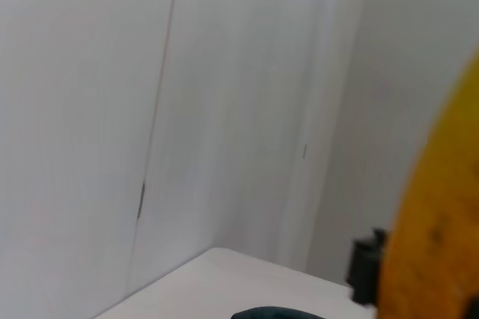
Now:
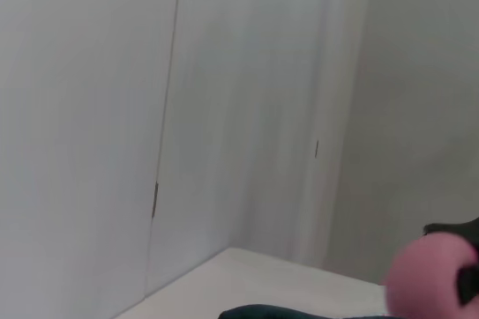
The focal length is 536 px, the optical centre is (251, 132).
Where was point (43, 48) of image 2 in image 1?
[36, 41]
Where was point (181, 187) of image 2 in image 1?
[168, 186]
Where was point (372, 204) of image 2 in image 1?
[356, 208]
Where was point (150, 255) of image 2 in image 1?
[134, 255]
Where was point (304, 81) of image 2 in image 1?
[296, 83]
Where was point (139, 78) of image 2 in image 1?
[133, 76]
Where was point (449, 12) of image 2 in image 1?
[442, 21]
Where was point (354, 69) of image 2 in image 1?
[345, 72]
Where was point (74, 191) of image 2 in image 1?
[60, 189]
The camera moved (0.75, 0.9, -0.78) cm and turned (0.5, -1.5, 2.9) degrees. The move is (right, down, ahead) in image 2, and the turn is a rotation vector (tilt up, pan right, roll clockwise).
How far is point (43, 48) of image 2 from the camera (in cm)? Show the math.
Same point in image 1: (36, 41)
Lens distortion: small
Corrected for the turn = (36, 41) rotated by (-0.5, 1.5, -2.9) degrees = (48, 57)
Shift in y = 57 − 48 = 9 px, too small to triangulate
Estimated depth ≈ 42.1 cm
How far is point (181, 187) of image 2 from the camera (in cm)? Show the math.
Same point in image 1: (168, 186)
Lens distortion: small
Corrected for the turn = (168, 186) rotated by (-0.5, 1.5, -2.9) degrees = (185, 194)
Shift in y = 194 − 187 = 7 px, too small to triangulate
Estimated depth ≈ 67.6 cm
